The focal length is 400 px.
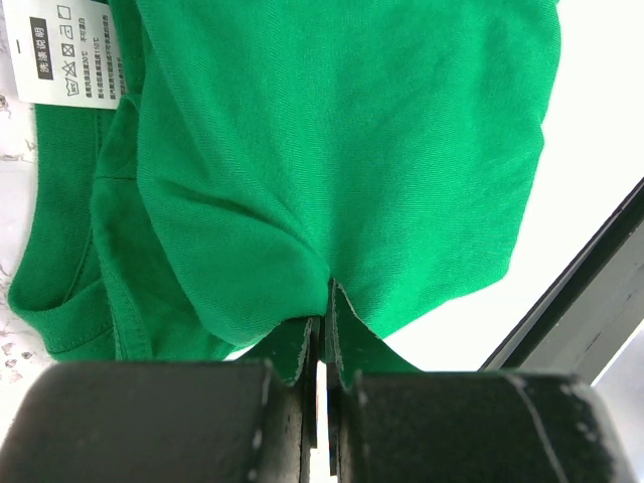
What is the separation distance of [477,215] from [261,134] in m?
0.112

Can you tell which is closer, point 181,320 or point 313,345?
point 313,345

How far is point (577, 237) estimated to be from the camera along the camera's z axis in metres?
0.292

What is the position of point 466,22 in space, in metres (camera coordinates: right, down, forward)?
(0.054, -0.085, 0.151)

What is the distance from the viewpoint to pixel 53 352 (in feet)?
0.457

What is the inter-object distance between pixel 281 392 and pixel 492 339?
0.278 meters

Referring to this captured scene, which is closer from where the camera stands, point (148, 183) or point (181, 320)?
point (148, 183)

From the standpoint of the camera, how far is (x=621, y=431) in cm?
45.5

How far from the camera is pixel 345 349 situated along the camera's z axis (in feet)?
0.275

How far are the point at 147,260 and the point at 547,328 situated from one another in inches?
12.09

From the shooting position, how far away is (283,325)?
10.1 centimetres

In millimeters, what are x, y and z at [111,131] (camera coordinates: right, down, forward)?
(-72, -37, 130)

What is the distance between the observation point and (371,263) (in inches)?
6.00

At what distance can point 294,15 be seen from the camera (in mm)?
126

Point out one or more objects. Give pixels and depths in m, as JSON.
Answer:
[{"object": "green cloth", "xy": [292, 272], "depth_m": 0.119}, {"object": "white care label", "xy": [70, 51], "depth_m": 0.124}]

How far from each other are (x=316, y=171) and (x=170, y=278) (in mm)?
65

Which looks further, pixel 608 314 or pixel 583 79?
pixel 608 314

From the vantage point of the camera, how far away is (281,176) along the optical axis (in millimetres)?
127
